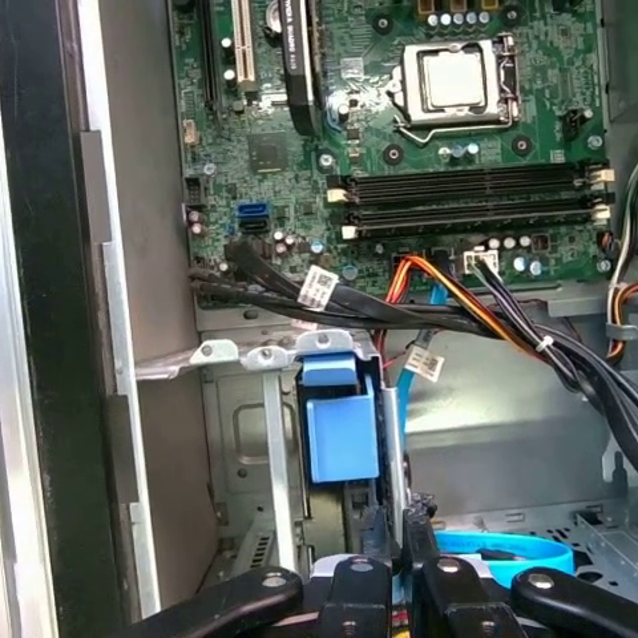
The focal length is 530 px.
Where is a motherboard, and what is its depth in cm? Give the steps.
Pixel: (364, 133)
Edge pixels: (182, 146), (604, 146)
Apparent size = 604 - 182 = 422 px
Real size ~ 24.5 cm
Distance = focal length * real size / apparent size = 530 * 24.5 / 422 = 30.8 cm
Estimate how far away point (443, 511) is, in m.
0.329
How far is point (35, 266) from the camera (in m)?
0.144
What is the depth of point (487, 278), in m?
0.269
